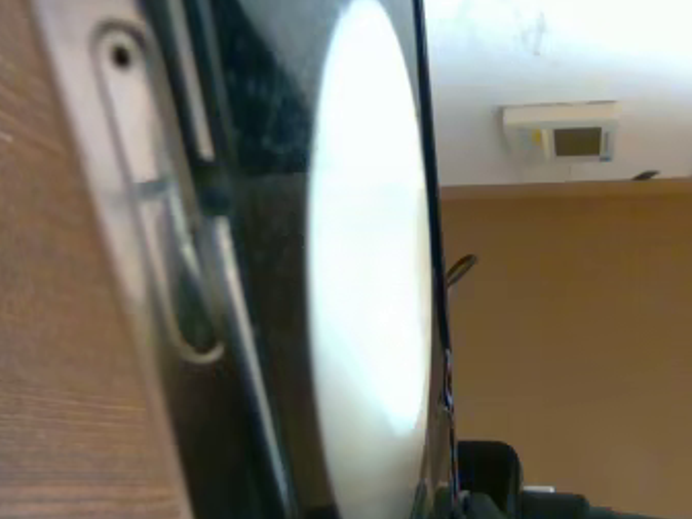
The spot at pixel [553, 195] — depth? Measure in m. The distance from the camera to the spot at pixel [553, 195] is 0.905 m.
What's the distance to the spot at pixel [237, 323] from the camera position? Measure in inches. From the viewpoint of this photo, the spot at pixel [237, 323] is 2.2 in away.
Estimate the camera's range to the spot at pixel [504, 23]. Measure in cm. Relative to the camera, the spot at pixel [504, 23] sits at a depth of 58.6 cm.
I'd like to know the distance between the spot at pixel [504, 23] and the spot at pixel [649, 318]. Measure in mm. In the real scene, the spot at pixel [504, 23] and the spot at pixel [649, 318] are separated by 435 mm, point to point.
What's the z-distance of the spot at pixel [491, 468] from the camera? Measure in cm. Along the camera's viewing axis, the spot at pixel [491, 468] is 21.8 cm out.
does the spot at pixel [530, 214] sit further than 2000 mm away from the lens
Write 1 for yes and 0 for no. 0
